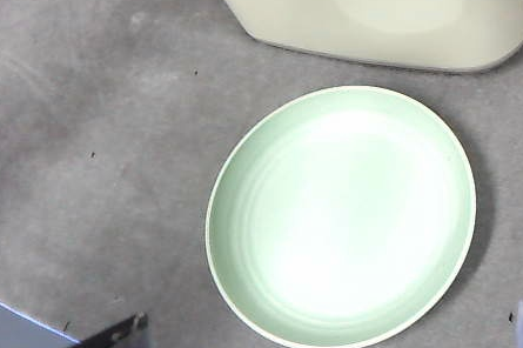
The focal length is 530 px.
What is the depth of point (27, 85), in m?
0.54
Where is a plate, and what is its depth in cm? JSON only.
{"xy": [342, 208], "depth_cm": 39.6}
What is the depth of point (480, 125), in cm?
39.0
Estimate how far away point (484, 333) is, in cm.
34.3
